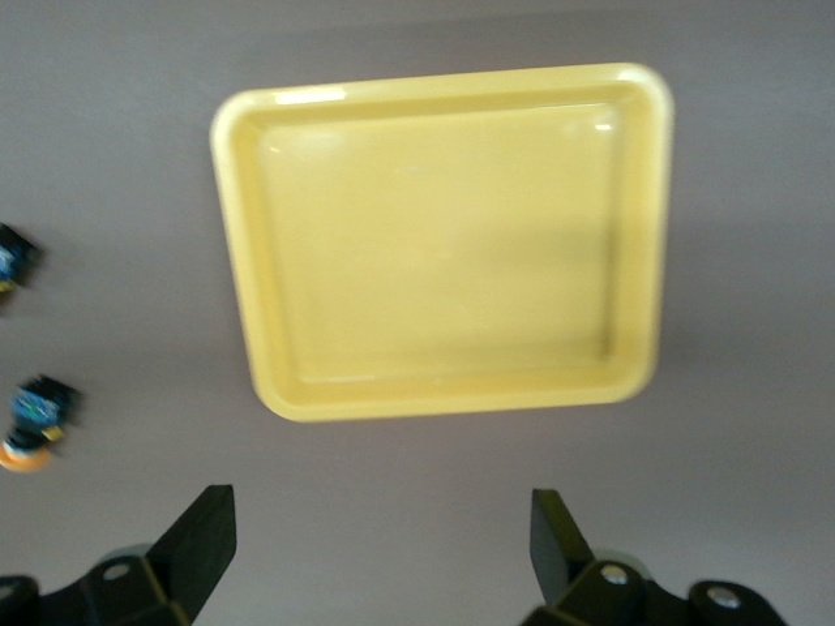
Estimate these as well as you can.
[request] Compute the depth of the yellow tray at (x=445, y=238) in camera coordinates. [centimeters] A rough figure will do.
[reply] 42 centimeters
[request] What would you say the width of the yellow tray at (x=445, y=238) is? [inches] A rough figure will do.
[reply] 13 inches
